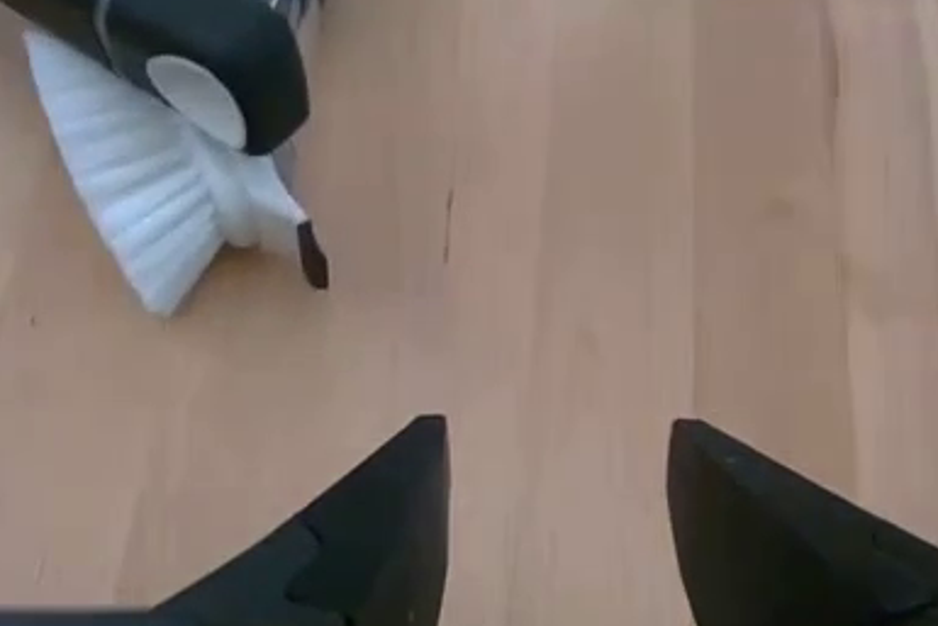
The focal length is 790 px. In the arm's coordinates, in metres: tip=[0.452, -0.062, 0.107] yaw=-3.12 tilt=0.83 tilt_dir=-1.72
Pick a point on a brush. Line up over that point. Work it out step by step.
Brush: at (166, 47)
Going straight down, the gripper lands at: (453, 593)
Gap right in the image ≈ -0.075 m
Gap up in the image ≈ 0.101 m
Image right, in the arm's axes = (cos(yaw), sin(yaw)) = (cos(-3.12), sin(-3.12)) = (-1.000, -0.022)
Image up, in the arm's axes = (-sin(yaw), cos(yaw)) = (0.022, -1.000)
Move = gap right × image right + gap up × image up = -0.075 × (-1.000, -0.022) + 0.101 × (0.022, -1.000) = (0.077, -0.099) m
Goal = tip + move = (0.452, -0.062) + (0.077, -0.099) = (0.529, -0.161) m
Distance to move = √(0.077² + (-0.099)²) = 0.125 m
Lined up to begin with (within 0.02 m)? 0.125 ≥ 0.02, so no
